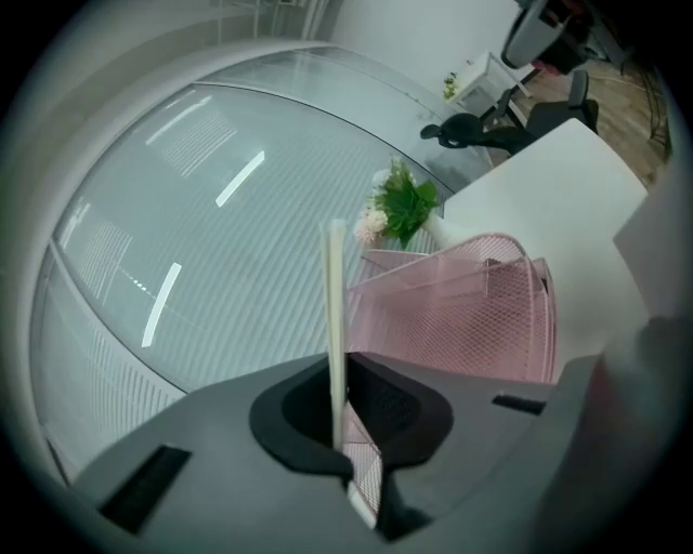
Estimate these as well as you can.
how far away is point (376, 235) from the camera in this shot
(Unit: cm)
Answer: Roughly 35.2 cm from the viewpoint.
Find the depth of point (356, 289). (Unit: cm)
Answer: About 36.1 cm from the camera.
Checking: how far is point (341, 200) from point (340, 162) (cm)?
Answer: Close to 16.8 cm.
Say the depth of point (340, 162). (Unit: cm)
Answer: Point (340, 162) sits about 49.7 cm away.
Point (354, 265) — depth (cm)?
Answer: The camera is 41.7 cm from point (354, 265).
What is the distance between the camera and point (483, 232) (cm)?
Answer: Maybe 39.3 cm.
